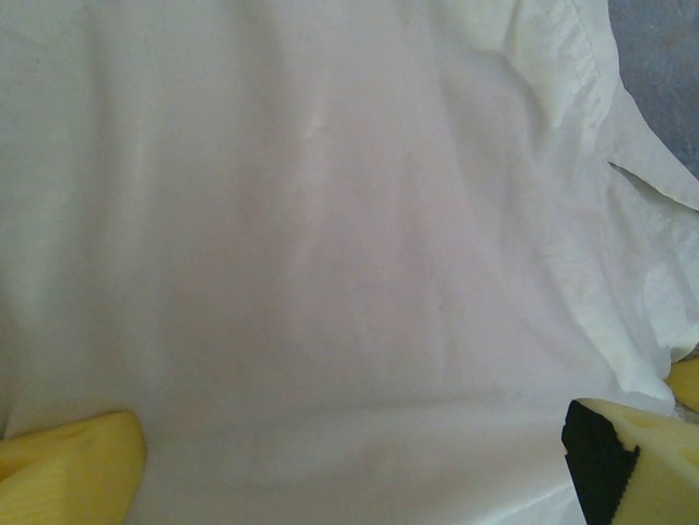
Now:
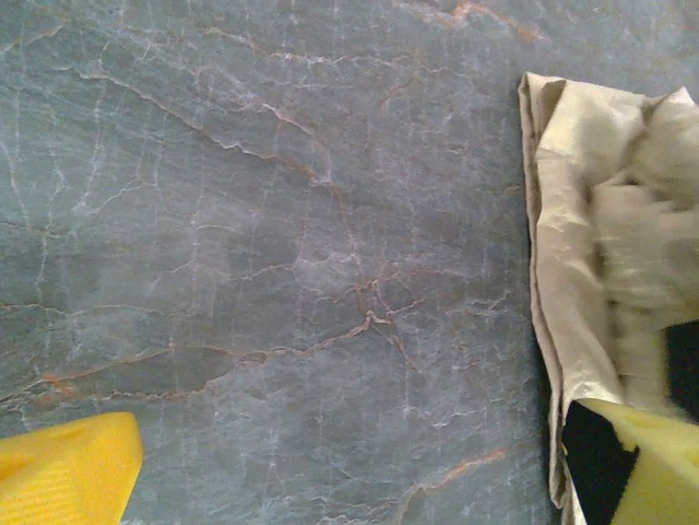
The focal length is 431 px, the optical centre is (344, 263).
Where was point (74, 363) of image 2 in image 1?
out of view
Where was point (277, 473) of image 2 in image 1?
out of view
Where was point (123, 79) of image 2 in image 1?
out of view
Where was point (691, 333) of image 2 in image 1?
moved
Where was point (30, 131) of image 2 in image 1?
out of view
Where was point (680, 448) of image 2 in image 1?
on the gripper
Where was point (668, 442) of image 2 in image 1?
on the gripper
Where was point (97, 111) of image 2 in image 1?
out of view
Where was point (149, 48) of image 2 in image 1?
out of view
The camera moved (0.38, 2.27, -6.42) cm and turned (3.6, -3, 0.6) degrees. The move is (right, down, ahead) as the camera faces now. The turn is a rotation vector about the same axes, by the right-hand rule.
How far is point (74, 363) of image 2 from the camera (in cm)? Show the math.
Match in image 1: out of view, so can't triangulate
Estimated depth: about 13.5 cm
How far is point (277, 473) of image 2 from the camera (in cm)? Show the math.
Match in image 1: out of view, so can't triangulate
Estimated depth: about 17.4 cm
